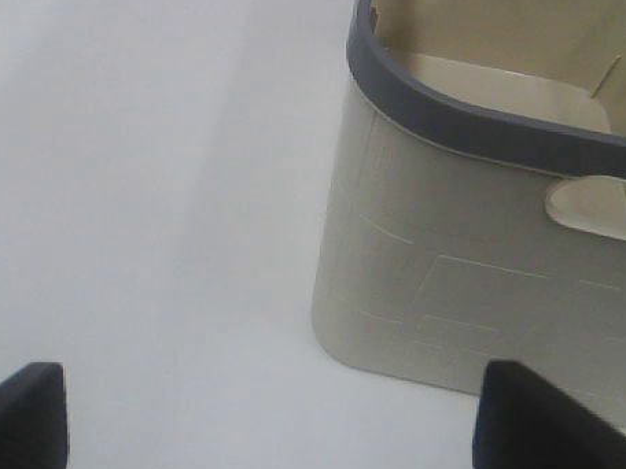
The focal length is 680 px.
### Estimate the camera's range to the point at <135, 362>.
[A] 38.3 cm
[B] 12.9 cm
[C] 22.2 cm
A

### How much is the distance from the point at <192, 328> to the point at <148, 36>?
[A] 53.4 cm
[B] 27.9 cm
B

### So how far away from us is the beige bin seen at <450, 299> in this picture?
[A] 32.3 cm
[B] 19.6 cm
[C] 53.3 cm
A

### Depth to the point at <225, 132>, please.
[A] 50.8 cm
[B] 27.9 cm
A

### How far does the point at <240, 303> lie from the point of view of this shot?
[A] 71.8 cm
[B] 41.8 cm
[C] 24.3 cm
B

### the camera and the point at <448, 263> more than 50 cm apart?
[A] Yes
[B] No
B

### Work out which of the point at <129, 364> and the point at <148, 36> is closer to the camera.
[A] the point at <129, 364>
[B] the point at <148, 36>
A

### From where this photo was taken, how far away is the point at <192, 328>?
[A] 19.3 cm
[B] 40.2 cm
B

